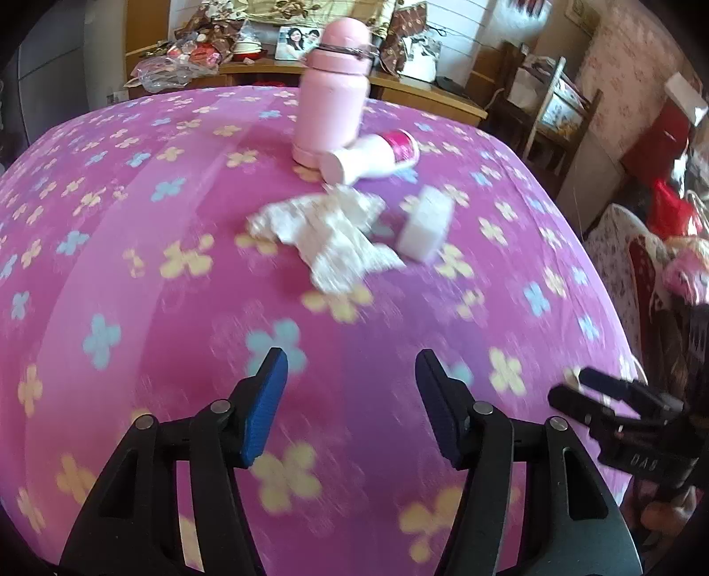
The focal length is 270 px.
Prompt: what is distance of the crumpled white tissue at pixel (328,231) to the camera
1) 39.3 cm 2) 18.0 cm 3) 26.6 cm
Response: 2)

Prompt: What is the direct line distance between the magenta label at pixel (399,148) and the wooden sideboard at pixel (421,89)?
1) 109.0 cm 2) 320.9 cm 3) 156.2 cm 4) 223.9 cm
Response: 1)

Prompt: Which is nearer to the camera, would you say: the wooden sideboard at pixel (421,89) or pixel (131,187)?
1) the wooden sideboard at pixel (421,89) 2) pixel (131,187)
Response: 2)

